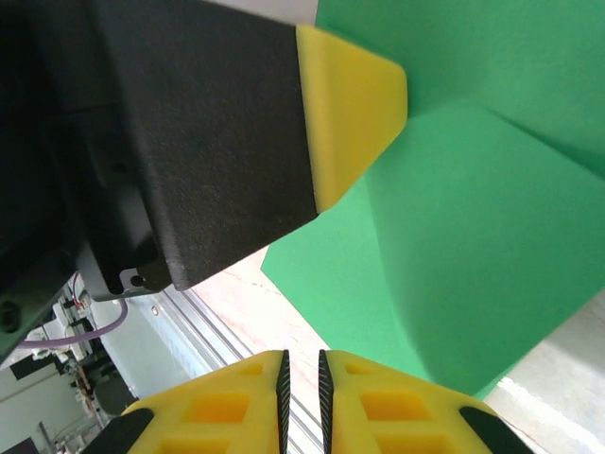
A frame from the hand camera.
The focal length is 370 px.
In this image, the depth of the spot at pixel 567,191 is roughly 3.0 inches.
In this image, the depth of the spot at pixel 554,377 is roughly 3.7 inches.
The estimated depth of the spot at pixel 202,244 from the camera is 2.9 inches.
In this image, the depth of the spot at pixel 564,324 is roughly 3.4 inches.
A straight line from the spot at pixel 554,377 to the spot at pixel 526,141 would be 2.4 inches long.
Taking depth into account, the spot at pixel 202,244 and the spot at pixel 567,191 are 3.0 inches apart.
